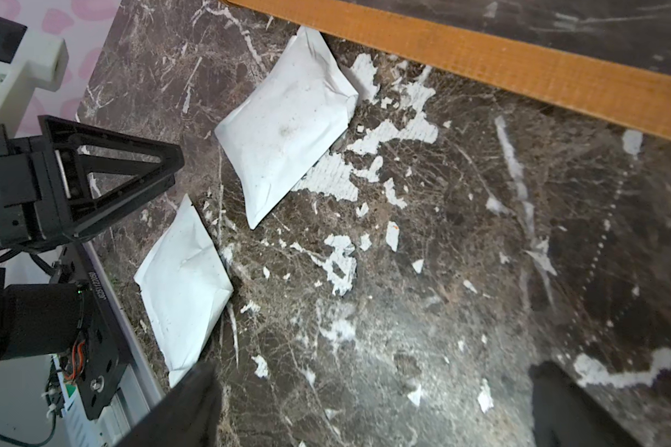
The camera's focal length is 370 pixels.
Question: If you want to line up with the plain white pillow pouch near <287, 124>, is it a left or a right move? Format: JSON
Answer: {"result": "left"}

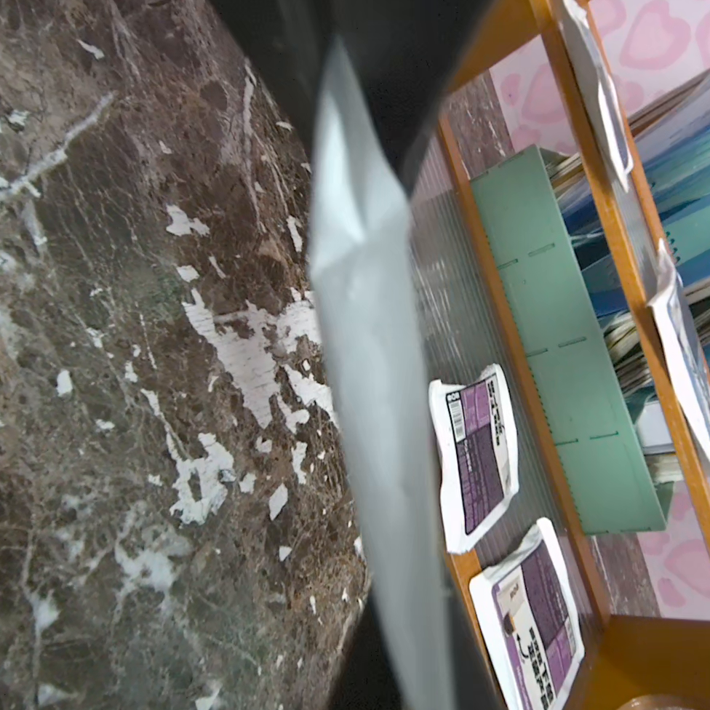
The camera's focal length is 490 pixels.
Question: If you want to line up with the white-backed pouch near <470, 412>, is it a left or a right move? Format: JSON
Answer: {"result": "right"}

